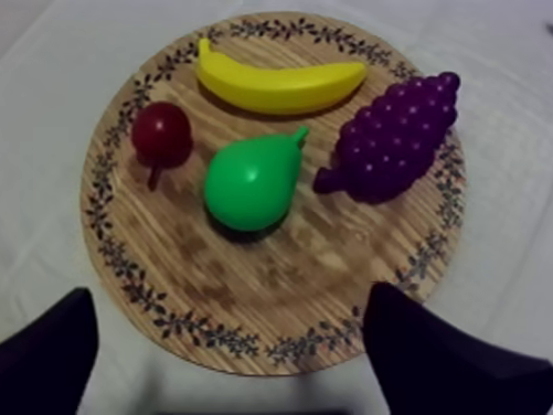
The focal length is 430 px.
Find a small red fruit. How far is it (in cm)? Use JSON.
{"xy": [162, 130], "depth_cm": 33.4}
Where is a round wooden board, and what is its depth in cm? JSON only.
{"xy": [297, 276], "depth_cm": 32.1}
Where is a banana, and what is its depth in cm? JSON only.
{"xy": [280, 86], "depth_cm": 33.3}
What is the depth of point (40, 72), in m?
0.45
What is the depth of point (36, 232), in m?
0.38
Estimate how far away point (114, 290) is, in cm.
33.4
